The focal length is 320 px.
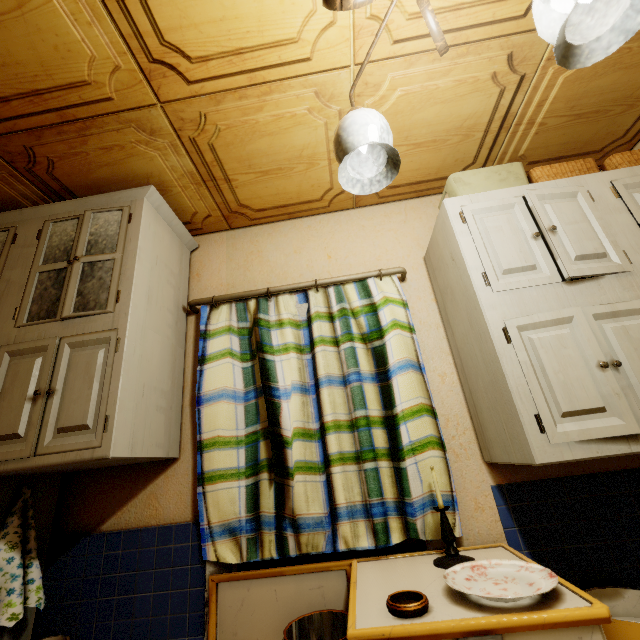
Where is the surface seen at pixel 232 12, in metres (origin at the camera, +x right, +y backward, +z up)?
(-0.31, -1.13, 1.09)

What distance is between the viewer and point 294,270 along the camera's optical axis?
1.97 metres

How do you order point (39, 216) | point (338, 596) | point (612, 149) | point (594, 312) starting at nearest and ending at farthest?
point (594, 312)
point (338, 596)
point (39, 216)
point (612, 149)

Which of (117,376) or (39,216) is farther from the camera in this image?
(39,216)

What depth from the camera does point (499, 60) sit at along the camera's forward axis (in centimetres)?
138

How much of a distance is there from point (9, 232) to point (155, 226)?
2.40 feet

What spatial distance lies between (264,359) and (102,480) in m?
1.02

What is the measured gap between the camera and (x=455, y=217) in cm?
142

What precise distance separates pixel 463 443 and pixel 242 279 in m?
1.50

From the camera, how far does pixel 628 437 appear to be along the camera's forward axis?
1.02 meters

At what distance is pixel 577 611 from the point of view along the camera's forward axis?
750 mm

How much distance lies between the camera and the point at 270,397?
1544mm

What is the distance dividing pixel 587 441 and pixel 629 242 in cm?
84

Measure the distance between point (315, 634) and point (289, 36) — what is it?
7.45ft

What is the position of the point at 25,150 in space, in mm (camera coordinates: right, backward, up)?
(-1376, -1495, 792)

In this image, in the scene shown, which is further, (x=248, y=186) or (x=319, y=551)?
(x=248, y=186)

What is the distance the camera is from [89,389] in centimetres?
127

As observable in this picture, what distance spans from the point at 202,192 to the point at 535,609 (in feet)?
7.08

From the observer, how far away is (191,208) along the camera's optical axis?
76.2 inches

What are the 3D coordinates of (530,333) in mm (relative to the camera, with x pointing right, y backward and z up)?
(779, -1184, -50)

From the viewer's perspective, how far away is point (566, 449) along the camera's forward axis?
40.5 inches

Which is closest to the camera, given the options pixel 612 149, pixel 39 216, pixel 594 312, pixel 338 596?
pixel 594 312

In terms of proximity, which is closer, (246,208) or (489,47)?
(489,47)
